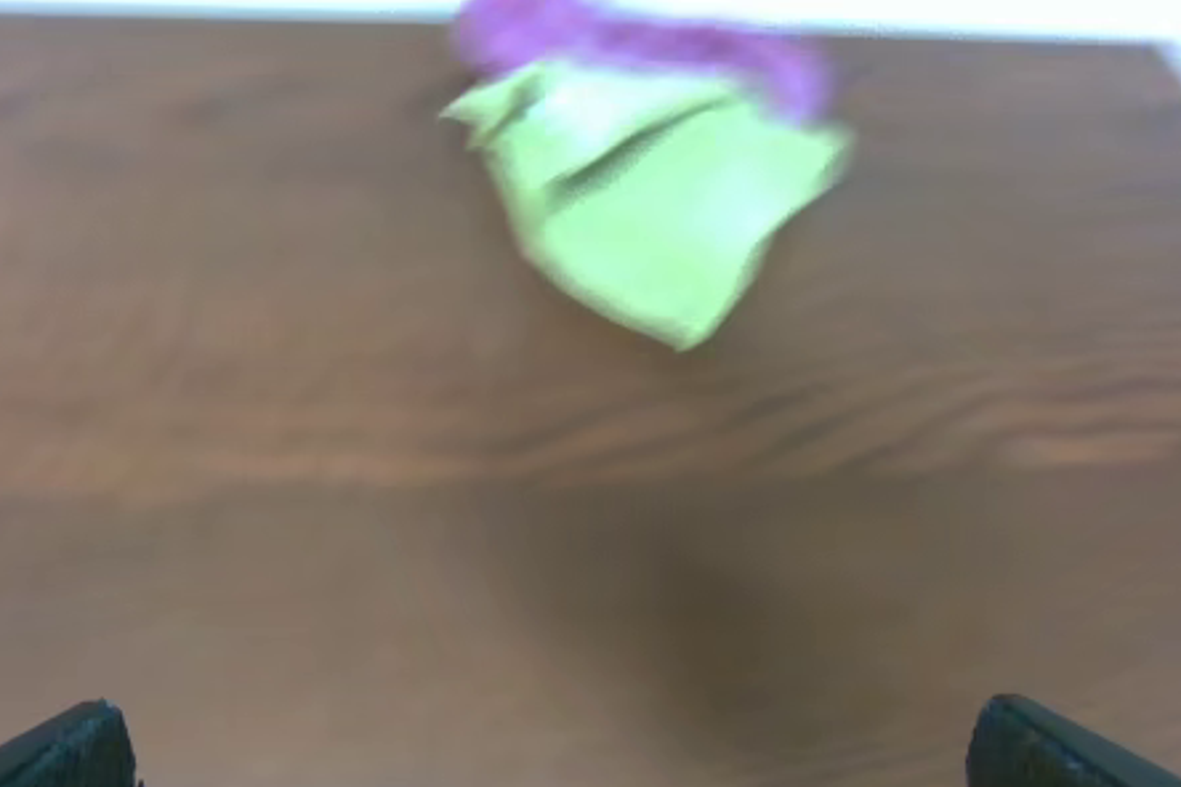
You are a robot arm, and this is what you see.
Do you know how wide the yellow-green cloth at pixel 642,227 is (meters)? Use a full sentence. A grasp on the yellow-green cloth at pixel 642,227 requires a jaw opening of about 0.117 m.
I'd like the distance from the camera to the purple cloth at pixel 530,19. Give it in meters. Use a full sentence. The purple cloth at pixel 530,19 is at a depth of 0.502 m.
